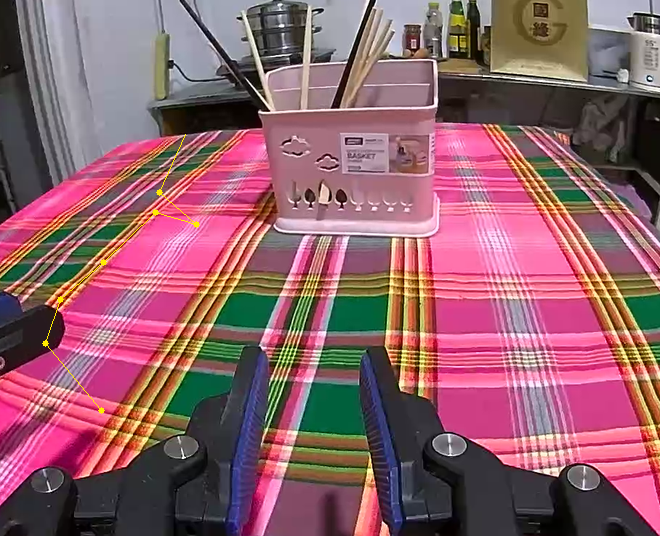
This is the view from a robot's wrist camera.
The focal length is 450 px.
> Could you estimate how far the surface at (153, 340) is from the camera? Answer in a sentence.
The depth of the surface at (153, 340) is 28.0 cm.
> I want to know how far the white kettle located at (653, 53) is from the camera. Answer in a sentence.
The distance from the camera to the white kettle located at (653, 53) is 93.4 cm.
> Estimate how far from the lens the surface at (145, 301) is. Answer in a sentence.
The depth at the surface at (145, 301) is 32.1 cm.
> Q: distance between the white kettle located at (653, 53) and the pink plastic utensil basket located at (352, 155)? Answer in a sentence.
The distance separating the white kettle located at (653, 53) and the pink plastic utensil basket located at (352, 155) is roughly 121.9 cm.
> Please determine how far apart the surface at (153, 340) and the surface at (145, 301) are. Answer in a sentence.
The estimated distance from the surface at (145, 301) to the surface at (153, 340) is 5.2 cm.
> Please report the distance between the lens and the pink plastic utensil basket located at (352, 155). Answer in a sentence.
Relative to the camera, the pink plastic utensil basket located at (352, 155) sits at a depth of 35.1 cm.
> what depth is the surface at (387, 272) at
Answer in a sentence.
From where the picture was taken, the surface at (387, 272) is about 32.8 cm away.
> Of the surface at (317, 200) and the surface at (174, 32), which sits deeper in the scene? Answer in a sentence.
From the camera's viewpoint, the farther of the surface at (317, 200) and the surface at (174, 32) is the surface at (174, 32).
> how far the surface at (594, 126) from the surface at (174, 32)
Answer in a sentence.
The straight-line distance between the surface at (594, 126) and the surface at (174, 32) is 157.8 cm.
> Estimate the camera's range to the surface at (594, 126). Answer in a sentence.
The camera sees the surface at (594, 126) at a depth of 135.4 cm.
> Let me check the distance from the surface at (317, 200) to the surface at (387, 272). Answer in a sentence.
Measured point to point, the surface at (317, 200) and the surface at (387, 272) are 9.8 cm apart.
